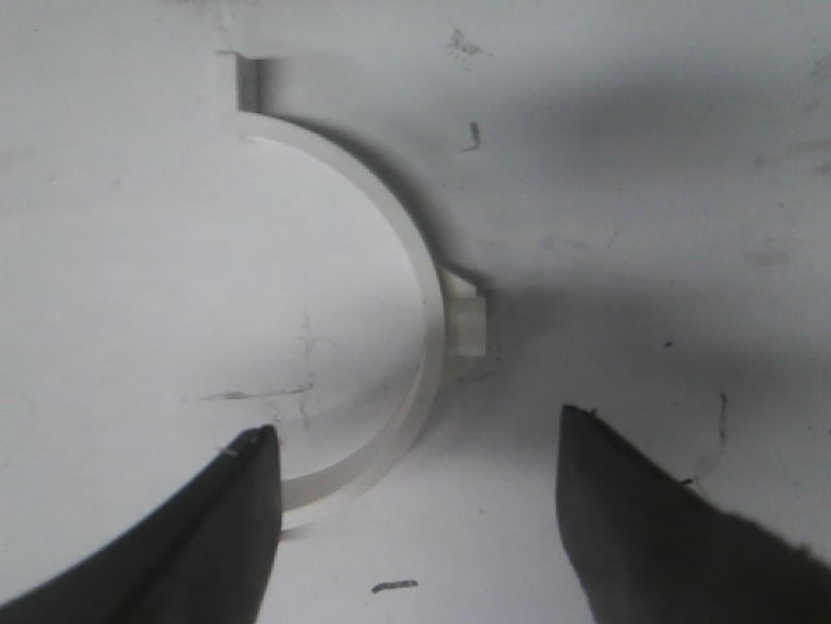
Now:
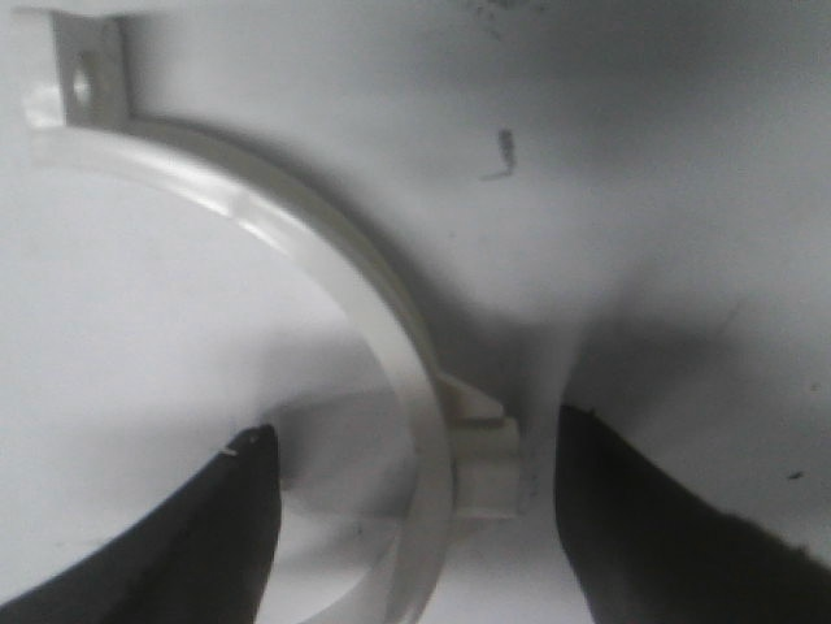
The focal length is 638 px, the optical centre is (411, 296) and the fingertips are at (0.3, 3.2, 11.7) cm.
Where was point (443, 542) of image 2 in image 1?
[439, 372]
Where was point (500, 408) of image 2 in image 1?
[475, 289]
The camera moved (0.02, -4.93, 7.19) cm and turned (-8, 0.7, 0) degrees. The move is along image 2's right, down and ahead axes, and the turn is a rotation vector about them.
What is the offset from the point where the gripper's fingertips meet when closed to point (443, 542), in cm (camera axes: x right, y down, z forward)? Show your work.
Same point in image 1: (439, 372)
Lens distortion: small
With the camera's turn undone = (439, 372) rotated by (8, -0.7, 0) degrees = (431, 283)
Parallax in y = 283 - 542 = -259 px
Pixels from centre = 283 - 296 = -13 px
Depth = (focal length * move down - pixels from centre * move ahead) / parallax = (638 * (-4.93) - (-13) * 7.19) / (-259) = (-3145.34 - (-93.47)) / (-259) = -3051.87 / (-259) = 11.8 cm
Right of the camera = (x - centre x) * depth / focal length = (443 - 411) * 11.8 / 638 = 0.6 cm
Down from the camera = (y - centre y) * depth / focal length = (542 - 296) * 11.8 / 638 = 4.5 cm
From the fingertips = (right, down, depth) - fingertips = (0.6, 4.5, 11.8) - (0.3, 3.2, 11.7) = (0.3, 1.3, 0.1) cm
Would the fingertips close on that exact spot? maybe
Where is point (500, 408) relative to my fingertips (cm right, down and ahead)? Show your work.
Same point in image 1: (475, 289)
Lens distortion: small
With the camera's turn undone = (475, 289) rotated by (8, -0.7, 0) degrees = (468, 199)
Parallax in y = 199 - 408 = -209 px
Pixels from centre = 199 - 296 = -97 px
Depth = (focal length * move down - pixels from centre * move ahead) / parallax = (638 * (-4.93) - (-97) * 7.19) / (-209) = (-3145.34 - (-697.43)) / (-209) = -2447.91 / (-209) = 11.7 cm
Right of the camera = (x - centre x) * depth / focal length = (500 - 411) * 11.7 / 638 = 1.6 cm
Down from the camera = (y - centre y) * depth / focal length = (408 - 296) * 11.7 / 638 = 2.1 cm
From the fingertips = (right, down, depth) - fingertips = (1.6, 2.1, 11.7) - (0.3, 3.2, 11.7) = (1.3, -1.1, 0.0) cm
Would the fingertips close on that exact spot? maybe
